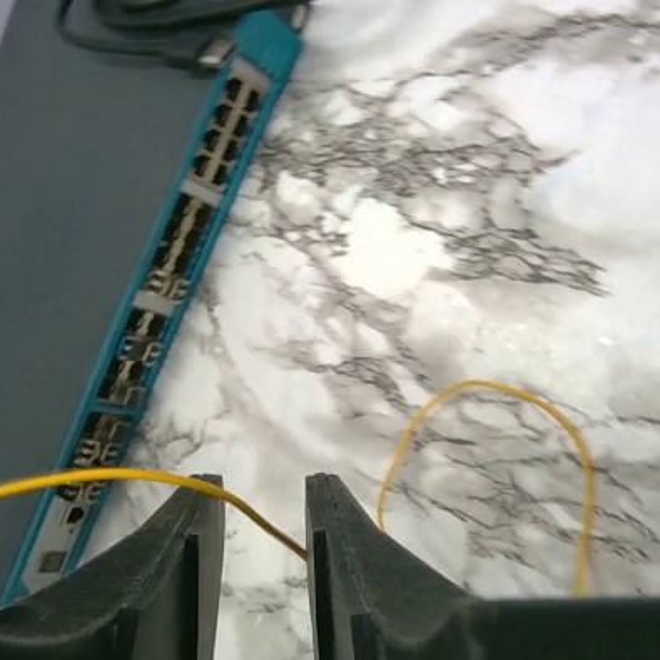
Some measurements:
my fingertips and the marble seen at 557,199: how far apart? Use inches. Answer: about 7.1 inches
